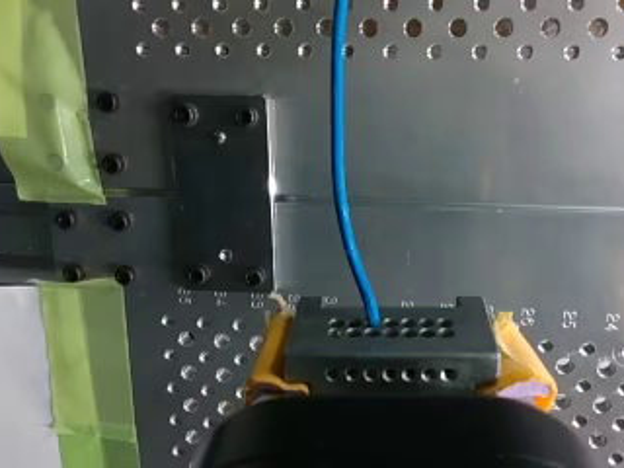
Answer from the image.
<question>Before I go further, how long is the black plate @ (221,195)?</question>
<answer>approx. 10cm</answer>
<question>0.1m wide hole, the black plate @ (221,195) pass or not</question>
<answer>yes</answer>
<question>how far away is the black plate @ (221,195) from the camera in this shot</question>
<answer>approx. 29cm</answer>
